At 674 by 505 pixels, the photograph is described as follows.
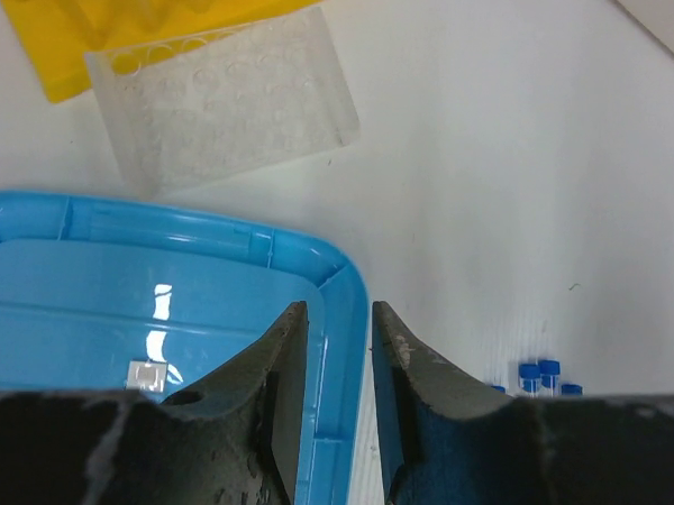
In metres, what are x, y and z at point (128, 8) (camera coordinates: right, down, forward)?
(-0.122, -0.143, 0.257)

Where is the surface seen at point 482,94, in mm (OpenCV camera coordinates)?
(103, -111, 307)

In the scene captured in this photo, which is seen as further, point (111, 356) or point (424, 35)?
point (424, 35)

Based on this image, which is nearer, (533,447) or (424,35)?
(533,447)

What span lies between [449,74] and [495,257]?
0.131 metres

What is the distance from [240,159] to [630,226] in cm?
28.2

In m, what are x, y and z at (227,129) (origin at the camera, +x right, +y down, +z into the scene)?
(-0.068, -0.076, 0.273)

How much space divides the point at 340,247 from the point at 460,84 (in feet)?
0.473

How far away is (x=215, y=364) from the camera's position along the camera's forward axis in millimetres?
250

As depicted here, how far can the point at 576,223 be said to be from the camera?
309 mm

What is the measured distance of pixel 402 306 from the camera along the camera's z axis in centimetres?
27.9

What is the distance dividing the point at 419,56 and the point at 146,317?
0.801 feet

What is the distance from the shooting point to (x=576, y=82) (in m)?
0.321

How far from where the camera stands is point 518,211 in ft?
0.989

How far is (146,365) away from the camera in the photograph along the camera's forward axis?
0.797ft

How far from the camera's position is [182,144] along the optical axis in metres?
0.268

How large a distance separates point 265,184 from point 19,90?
15.0 cm

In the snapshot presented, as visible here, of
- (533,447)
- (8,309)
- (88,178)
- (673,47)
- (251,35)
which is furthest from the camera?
(673,47)

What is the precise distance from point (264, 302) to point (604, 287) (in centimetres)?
23.9

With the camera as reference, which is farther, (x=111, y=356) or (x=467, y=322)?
(x=467, y=322)

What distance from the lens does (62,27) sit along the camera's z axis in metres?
0.251

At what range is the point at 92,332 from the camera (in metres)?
0.241

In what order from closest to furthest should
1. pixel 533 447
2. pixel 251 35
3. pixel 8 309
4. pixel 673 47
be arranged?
pixel 533 447
pixel 8 309
pixel 251 35
pixel 673 47
